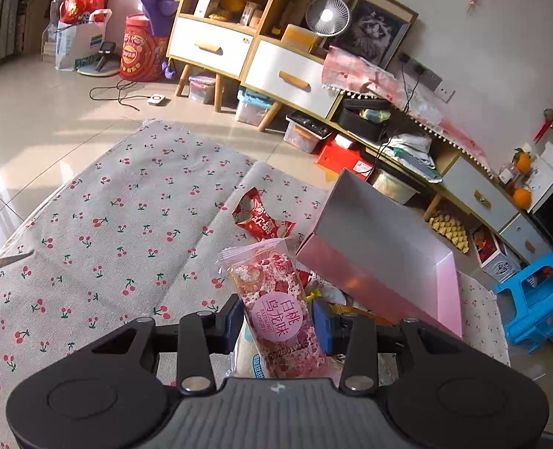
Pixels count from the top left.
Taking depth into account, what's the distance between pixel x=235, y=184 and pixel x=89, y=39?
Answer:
Around 1.504 m
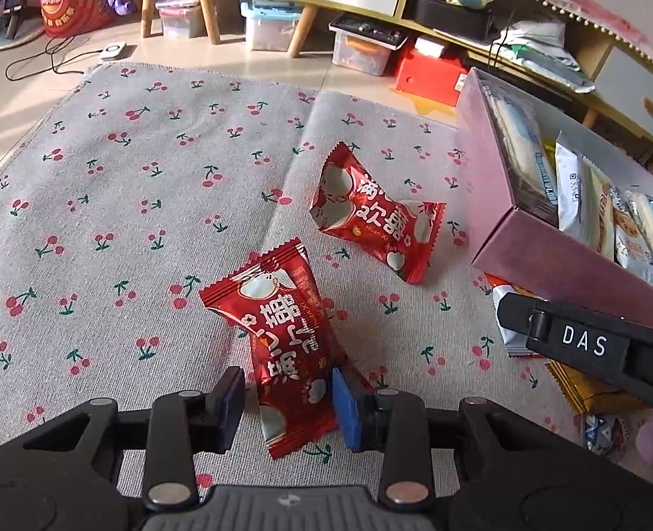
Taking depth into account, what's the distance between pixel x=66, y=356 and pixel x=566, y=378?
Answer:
Around 0.249 m
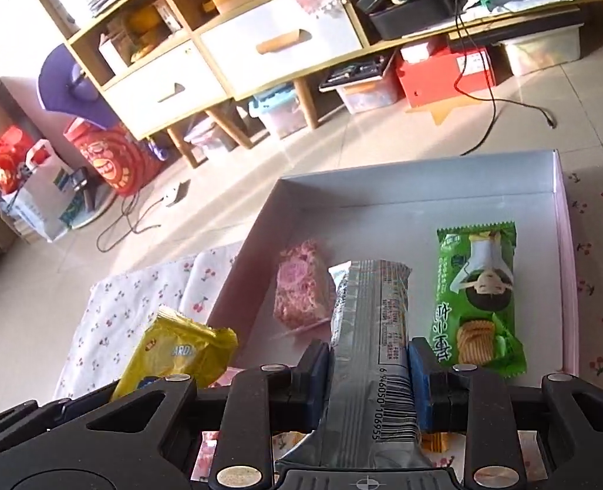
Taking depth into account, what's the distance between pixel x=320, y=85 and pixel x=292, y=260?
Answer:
Around 0.820 m
